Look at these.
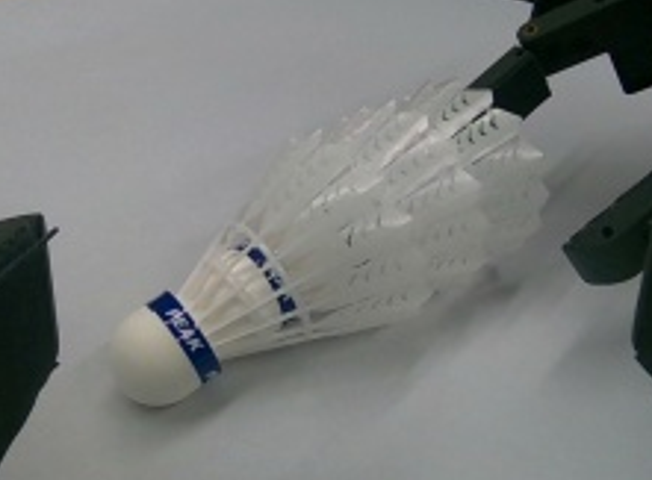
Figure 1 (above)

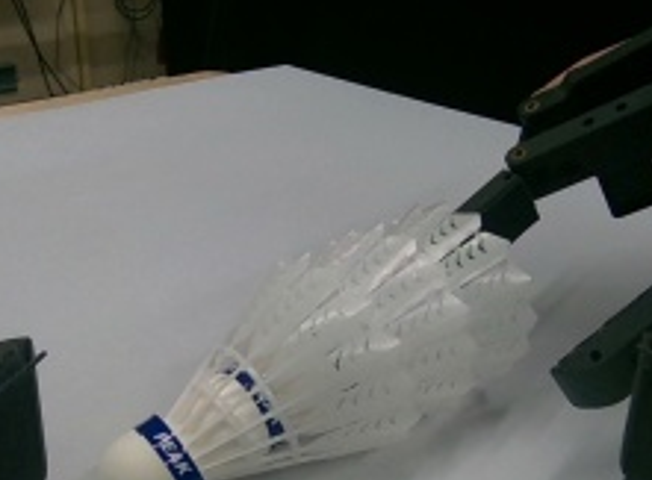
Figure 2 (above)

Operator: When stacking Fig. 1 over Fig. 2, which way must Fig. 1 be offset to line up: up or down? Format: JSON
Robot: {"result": "down"}
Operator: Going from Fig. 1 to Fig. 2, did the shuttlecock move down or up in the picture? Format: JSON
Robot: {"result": "down"}
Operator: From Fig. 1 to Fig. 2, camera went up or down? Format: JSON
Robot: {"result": "up"}
